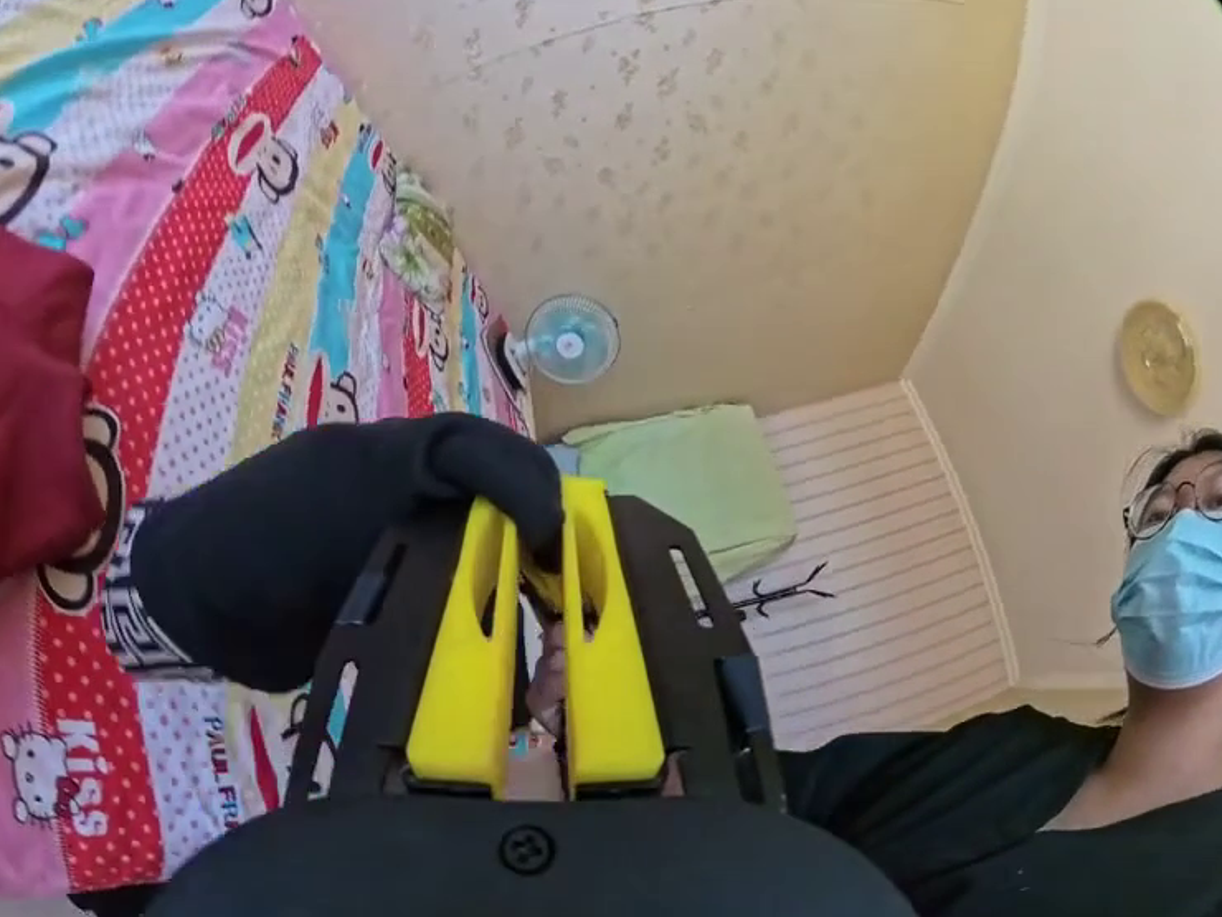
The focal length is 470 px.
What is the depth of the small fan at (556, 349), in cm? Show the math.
True size: about 32.4 cm
Edges: (554, 297), (558, 383)
Size in the image = sqrt((558 - 554)^2 + (383 - 297)^2) = 86 px
Distance from the camera = focal length * true size / size in the image = 470 * 32.4 / 86 = 177.1 cm
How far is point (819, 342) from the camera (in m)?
2.217
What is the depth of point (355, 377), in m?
0.847
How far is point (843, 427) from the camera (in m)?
2.665
